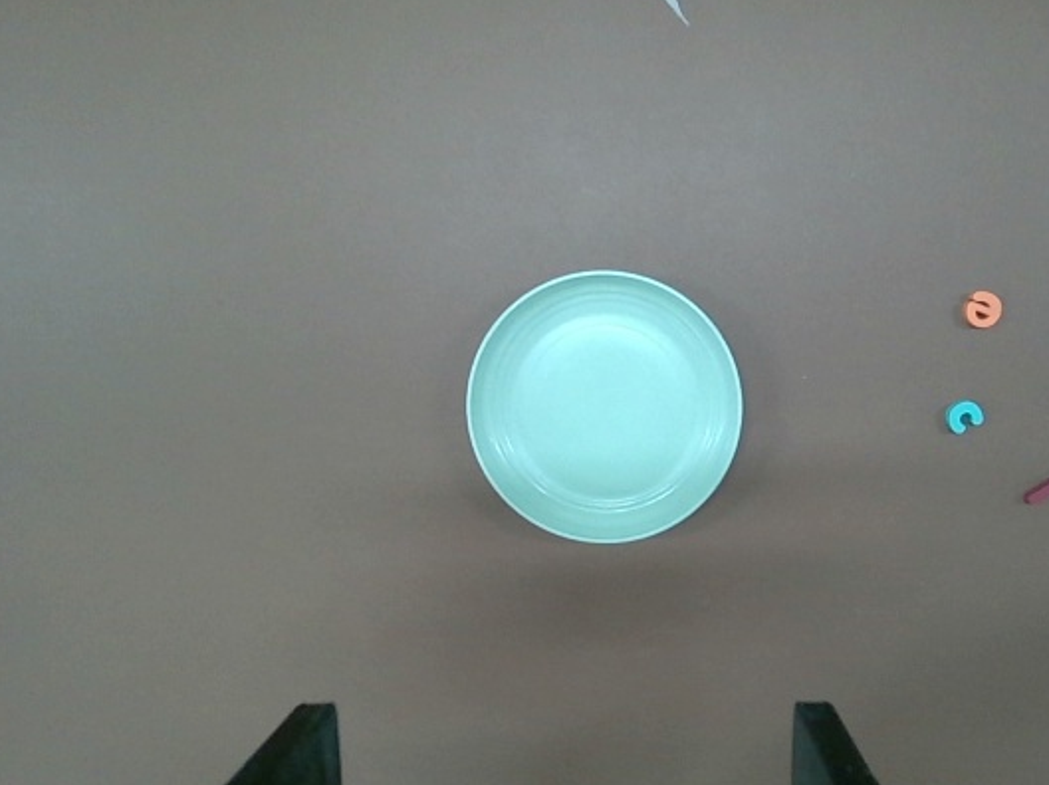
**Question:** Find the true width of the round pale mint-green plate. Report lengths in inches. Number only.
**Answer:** 7.8

